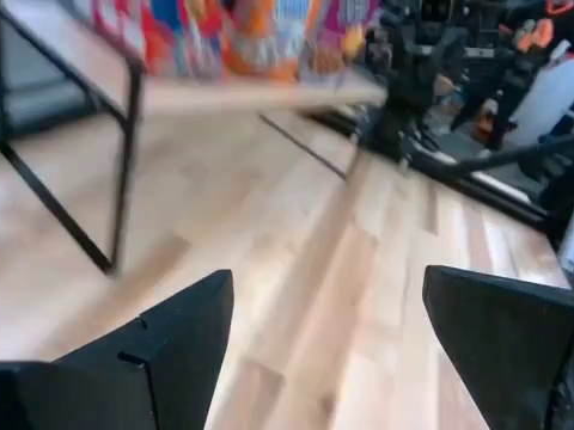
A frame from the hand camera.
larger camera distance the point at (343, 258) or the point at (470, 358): the point at (343, 258)
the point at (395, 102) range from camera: 28.9 inches
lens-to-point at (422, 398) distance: 13.3 inches
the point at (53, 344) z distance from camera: 10.5 inches
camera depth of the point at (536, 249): 27.8 inches
